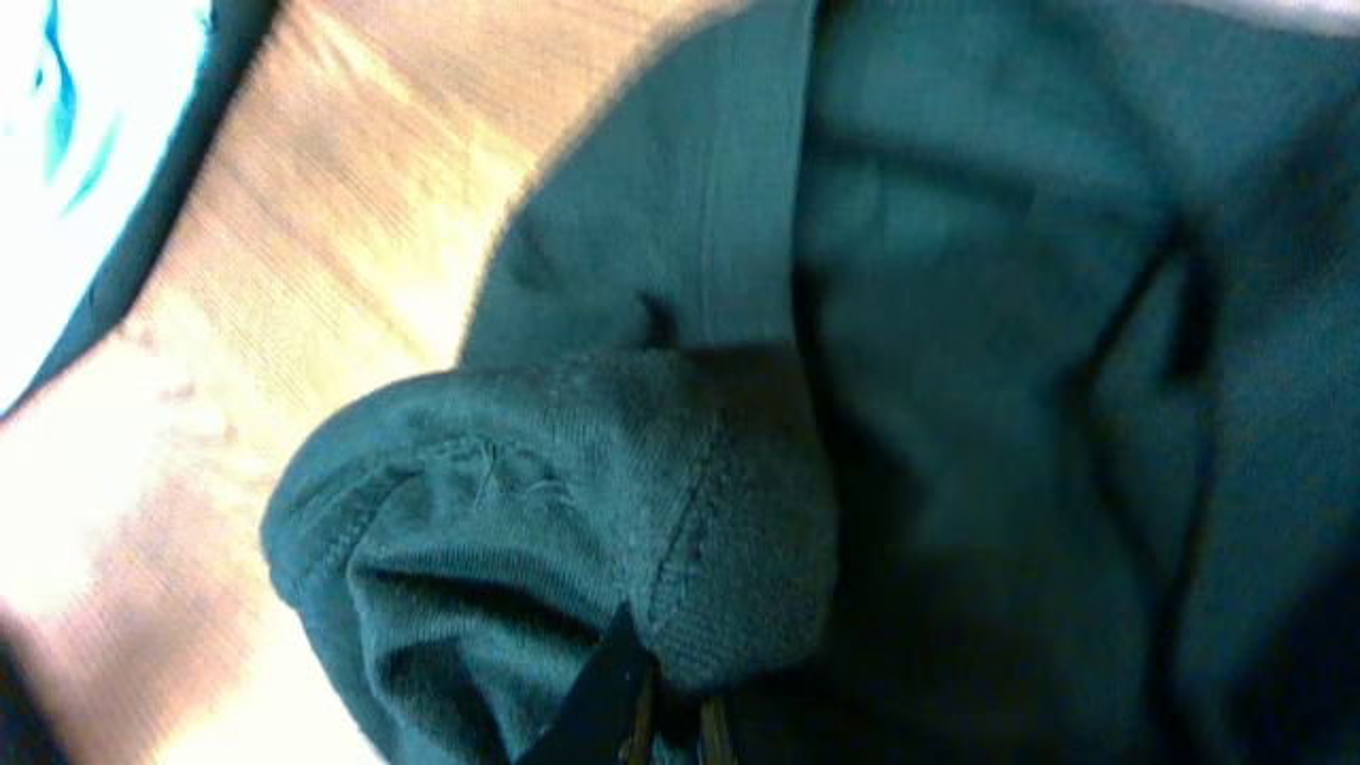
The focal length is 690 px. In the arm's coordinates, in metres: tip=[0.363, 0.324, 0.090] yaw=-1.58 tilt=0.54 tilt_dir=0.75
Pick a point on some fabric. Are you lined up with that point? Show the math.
Fabric: pixel (895, 406)
Where the gripper would land: (814, 497)
Error right in the picture ~ 0.021 m
Error up in the picture ~ 0.025 m
Picture right, in the arm's axes = (cos(yaw), sin(yaw)) = (cos(-1.58), sin(-1.58)) = (-0.009, -1.000)
Picture up, in the arm's axes = (-sin(yaw), cos(yaw)) = (1.000, -0.009)
Move = error right * picture right + error up * picture up = 0.021 * (-0.009, -1.000) + 0.025 * (1.000, -0.009) = (0.025, -0.021) m
Goal = tip + move = (0.363, 0.324) + (0.025, -0.021) = (0.388, 0.303) m
Distance to move = sqrt(0.025**2 + (-0.021)**2) = 0.033 m
Lined up (within 0.02 m)? 0.033 >= 0.02, so no
